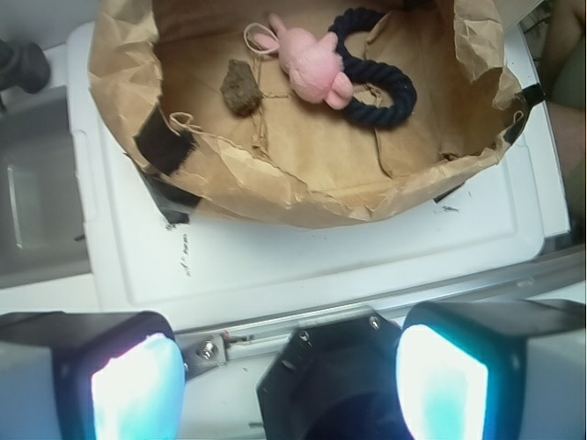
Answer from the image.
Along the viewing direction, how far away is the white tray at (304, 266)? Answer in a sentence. The camera is separated from the white tray at (304, 266) by 26.3 centimetres.
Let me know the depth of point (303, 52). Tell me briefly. The depth at point (303, 52) is 23.1 centimetres.
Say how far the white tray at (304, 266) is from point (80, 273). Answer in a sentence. A straight line from the white tray at (304, 266) to point (80, 273) would be 21.2 centimetres long.
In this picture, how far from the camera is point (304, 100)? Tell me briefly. The camera sees point (304, 100) at a depth of 24.9 centimetres.
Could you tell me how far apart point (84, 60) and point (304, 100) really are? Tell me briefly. The distance from point (84, 60) to point (304, 100) is 20.8 centimetres.
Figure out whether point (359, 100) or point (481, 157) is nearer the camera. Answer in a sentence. In the comparison between point (481, 157) and point (359, 100), the closer to the camera is point (481, 157).
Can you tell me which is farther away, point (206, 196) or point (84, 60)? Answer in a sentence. In terms of distance to the camera, between point (206, 196) and point (84, 60) the larger belongs to point (84, 60).
